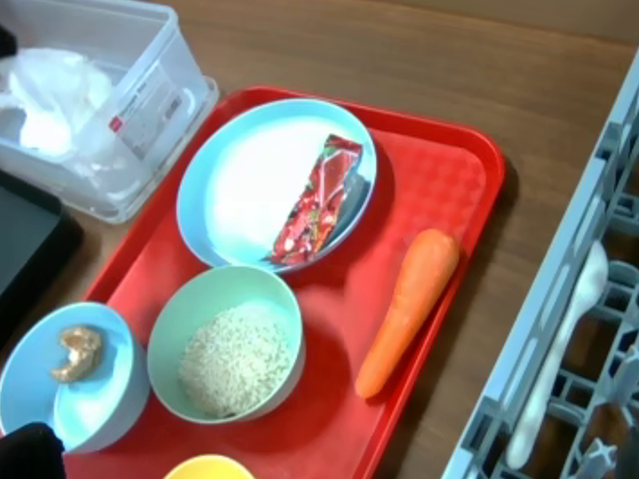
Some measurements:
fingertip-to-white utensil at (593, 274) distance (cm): 32
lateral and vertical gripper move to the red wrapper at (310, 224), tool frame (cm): left by 2, down by 11
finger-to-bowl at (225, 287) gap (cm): 37
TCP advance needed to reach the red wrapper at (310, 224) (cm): 37
